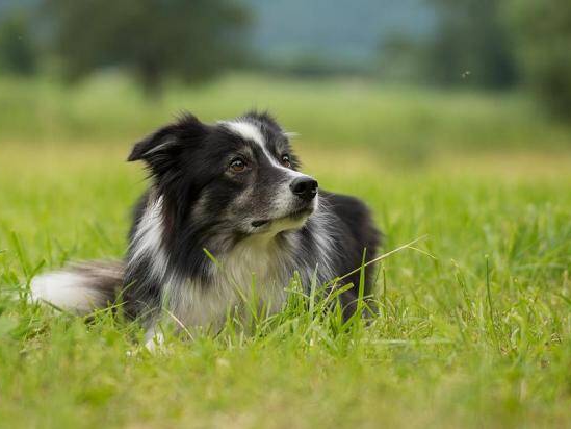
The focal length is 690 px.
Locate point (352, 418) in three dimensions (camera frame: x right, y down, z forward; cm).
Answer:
(21, 63, 213)

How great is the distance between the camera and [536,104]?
21.8 metres

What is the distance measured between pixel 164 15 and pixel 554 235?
58.1ft

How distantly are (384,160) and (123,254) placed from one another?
37.2ft

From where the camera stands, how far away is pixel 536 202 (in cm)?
632

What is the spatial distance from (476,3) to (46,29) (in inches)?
623

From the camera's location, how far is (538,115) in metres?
23.0

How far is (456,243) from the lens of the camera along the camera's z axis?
4823mm

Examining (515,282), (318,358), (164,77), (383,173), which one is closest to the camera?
(318,358)

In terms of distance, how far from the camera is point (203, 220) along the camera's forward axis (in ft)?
10.7

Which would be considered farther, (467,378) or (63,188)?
(63,188)

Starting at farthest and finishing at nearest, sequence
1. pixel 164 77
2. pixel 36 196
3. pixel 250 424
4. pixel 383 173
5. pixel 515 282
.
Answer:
pixel 164 77 → pixel 383 173 → pixel 36 196 → pixel 515 282 → pixel 250 424

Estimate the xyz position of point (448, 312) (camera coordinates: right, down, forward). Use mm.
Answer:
(786, 473, 3297)

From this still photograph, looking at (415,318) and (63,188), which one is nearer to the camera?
(415,318)

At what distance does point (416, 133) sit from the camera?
17.3 m

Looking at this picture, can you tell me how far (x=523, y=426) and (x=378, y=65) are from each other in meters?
35.4

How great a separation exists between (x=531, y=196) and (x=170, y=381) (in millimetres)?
5277

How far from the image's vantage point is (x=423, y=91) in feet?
98.7

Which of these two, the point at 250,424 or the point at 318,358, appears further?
the point at 318,358

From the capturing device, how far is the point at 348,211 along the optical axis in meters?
4.18

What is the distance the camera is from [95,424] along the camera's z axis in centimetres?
210

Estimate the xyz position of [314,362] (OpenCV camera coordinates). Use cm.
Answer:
(11, 55, 253)

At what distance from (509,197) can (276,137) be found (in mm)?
3816
